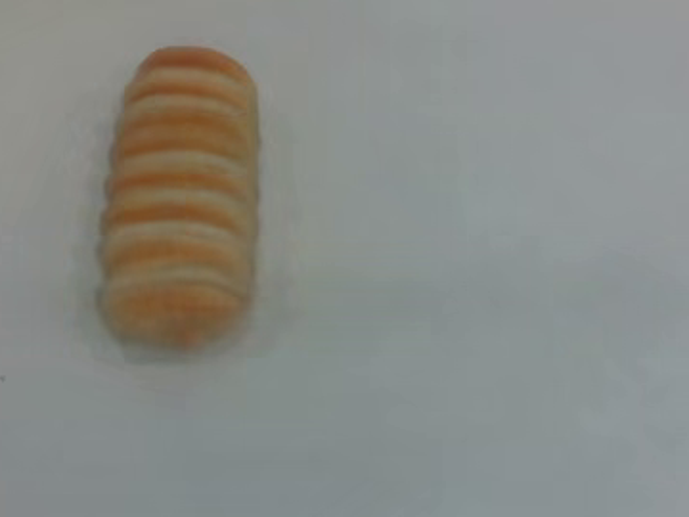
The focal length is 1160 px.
Input: Where along the depth axis is the surface at [305, 347], counting from the camera, in centimetres? Round it.
Output: It's roughly 48 cm from the lens.
Input: Distance of the surface at [305, 347] relative to the loaf located at [178, 194], in centimetres? Round it.
Output: ~8 cm
Input: Tell me how far into the scene the surface at [155, 295] sits, measured from the camera. (in centimetres) Round it.
Output: Close to 45 cm.
Input: what depth is the loaf located at [178, 194] at
(in centimetres) Round it.
Output: 47 cm or so.
Input: Quick check: how far is the surface at [205, 29] from the surface at [54, 186], in centimetres? Round it.
Output: About 12 cm, straight-line.
Input: please estimate depth for the surface at [54, 186]
(in centimetres) Round it.
Output: It's about 51 cm away.
Input: whats closer to the camera the surface at [18, 406] or the surface at [205, 29]
Output: The surface at [18, 406], it seems.
Input: Tell me how far it is between the surface at [155, 295] and the surface at [529, 119]. (in centimetres) Round it.
Output: It comes to 21 cm.
